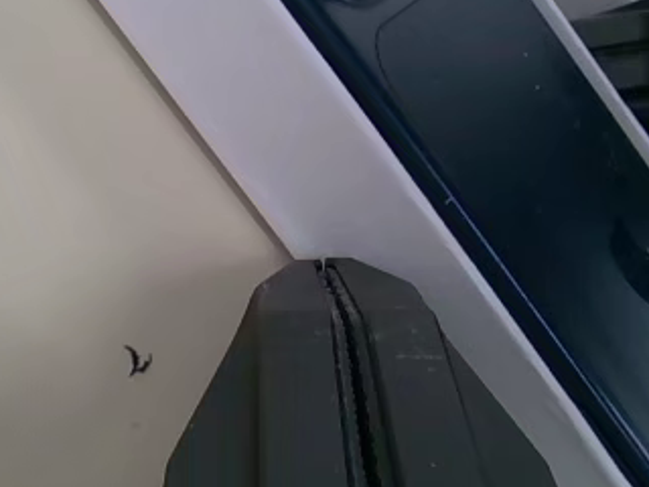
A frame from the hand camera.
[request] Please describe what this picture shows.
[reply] The picture shows a dark gripper with its jaws closed or nearly closed, over a pale surface with a small black mark, beside a white-edged object that has a glossy dark blue area.
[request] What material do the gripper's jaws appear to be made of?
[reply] Apparently plastic or rubber.
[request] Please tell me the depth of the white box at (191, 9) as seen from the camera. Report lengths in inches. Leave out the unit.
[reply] 3.8
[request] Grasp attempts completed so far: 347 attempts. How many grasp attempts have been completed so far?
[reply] 347 attempts.
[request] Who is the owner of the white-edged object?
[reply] The photograph does not reveal who owns it.
